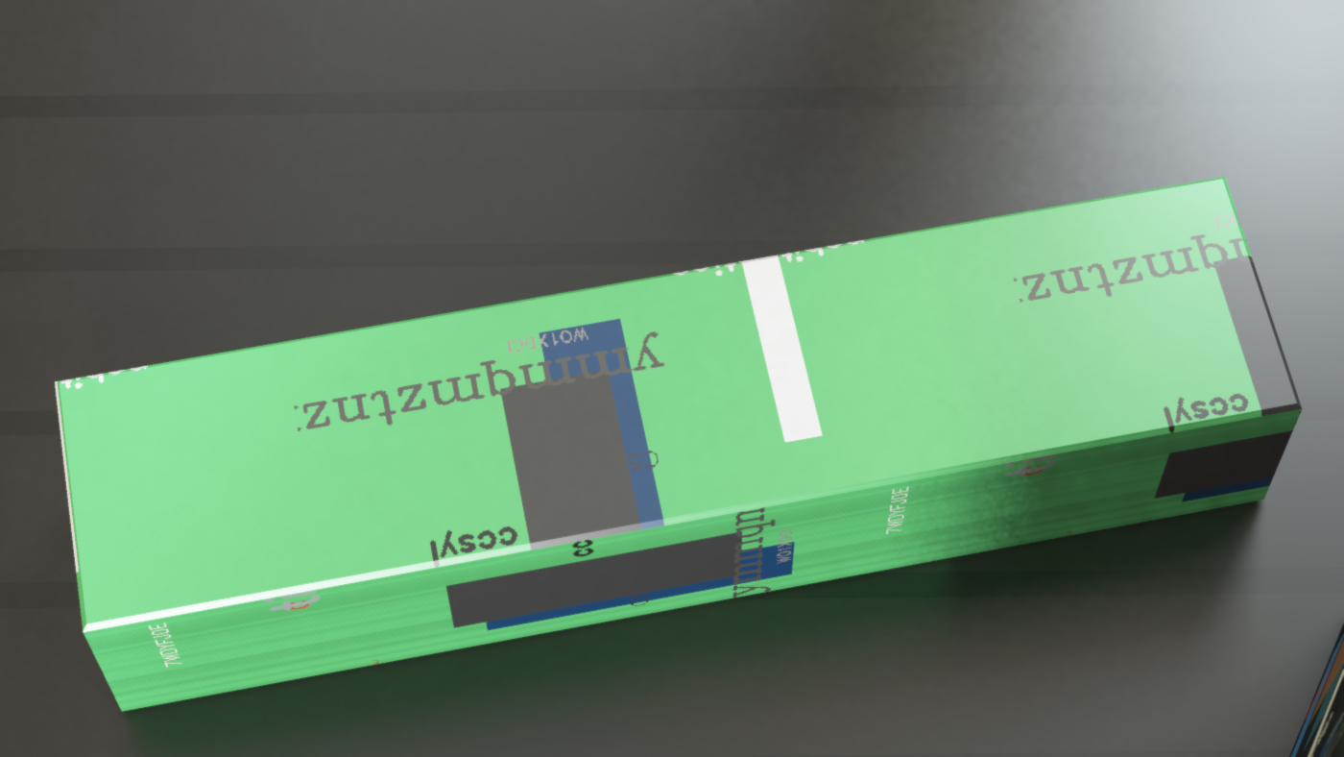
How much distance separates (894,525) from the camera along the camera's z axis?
475mm

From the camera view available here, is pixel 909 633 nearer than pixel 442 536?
No

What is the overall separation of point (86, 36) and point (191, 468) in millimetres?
117

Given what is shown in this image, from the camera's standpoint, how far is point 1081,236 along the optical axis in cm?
48.0

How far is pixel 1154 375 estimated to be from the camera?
0.468m

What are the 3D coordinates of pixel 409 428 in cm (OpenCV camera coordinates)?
(-4.2, 0.8, 46.4)

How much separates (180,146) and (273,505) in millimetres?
100

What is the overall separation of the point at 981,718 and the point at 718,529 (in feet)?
0.187

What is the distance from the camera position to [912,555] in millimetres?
488

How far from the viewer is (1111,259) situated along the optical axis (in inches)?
18.81

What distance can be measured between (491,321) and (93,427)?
0.066 metres

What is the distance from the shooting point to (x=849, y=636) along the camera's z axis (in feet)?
1.596

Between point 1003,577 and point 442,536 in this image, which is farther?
point 1003,577

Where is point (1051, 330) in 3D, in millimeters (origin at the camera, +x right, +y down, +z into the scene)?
(62, -8, 472)

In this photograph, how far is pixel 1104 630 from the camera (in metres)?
0.487

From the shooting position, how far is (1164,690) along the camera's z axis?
482 millimetres

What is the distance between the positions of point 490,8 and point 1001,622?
153 mm

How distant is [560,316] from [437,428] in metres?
0.028

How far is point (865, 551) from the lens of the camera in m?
0.483

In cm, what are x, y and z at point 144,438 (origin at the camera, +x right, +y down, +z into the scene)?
(-8.4, 1.0, 46.4)
